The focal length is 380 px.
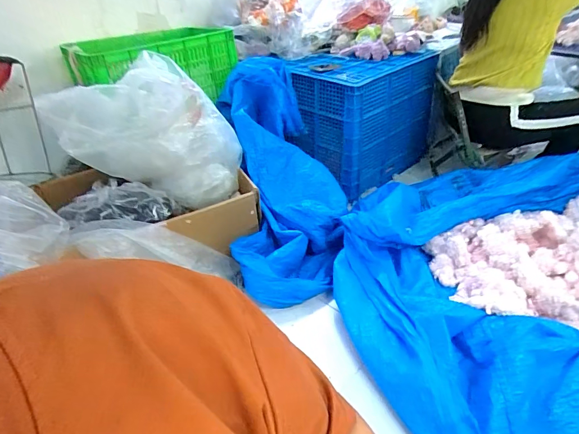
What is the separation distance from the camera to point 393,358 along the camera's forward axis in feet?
3.18

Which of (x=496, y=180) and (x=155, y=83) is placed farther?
(x=496, y=180)

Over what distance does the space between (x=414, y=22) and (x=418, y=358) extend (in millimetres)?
1904

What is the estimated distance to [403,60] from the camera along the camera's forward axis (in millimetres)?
1734

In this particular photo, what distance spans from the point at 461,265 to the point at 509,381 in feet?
1.53

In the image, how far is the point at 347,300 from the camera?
3.859ft

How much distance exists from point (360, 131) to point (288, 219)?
51.3 cm

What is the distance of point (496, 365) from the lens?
35.93 inches

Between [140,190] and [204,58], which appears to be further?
[204,58]

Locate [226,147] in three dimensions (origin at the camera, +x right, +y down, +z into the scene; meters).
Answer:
(-0.228, -0.254, 1.386)

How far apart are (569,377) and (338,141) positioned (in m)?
1.09

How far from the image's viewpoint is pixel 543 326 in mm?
936

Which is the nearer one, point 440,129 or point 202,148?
point 202,148

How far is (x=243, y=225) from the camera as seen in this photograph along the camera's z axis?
134.1 cm

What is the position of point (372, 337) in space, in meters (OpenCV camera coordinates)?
(0.229, 0.333, 1.053)

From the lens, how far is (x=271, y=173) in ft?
4.92

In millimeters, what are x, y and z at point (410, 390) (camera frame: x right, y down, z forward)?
(286, 411, 901)

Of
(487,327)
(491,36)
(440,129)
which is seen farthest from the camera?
(440,129)

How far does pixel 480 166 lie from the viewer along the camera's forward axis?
1.66 m

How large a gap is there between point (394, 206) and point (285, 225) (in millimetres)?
380

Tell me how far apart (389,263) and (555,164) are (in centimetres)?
83.0

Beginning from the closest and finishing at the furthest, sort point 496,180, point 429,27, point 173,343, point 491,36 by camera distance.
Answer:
point 173,343, point 491,36, point 496,180, point 429,27

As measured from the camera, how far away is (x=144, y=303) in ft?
0.65
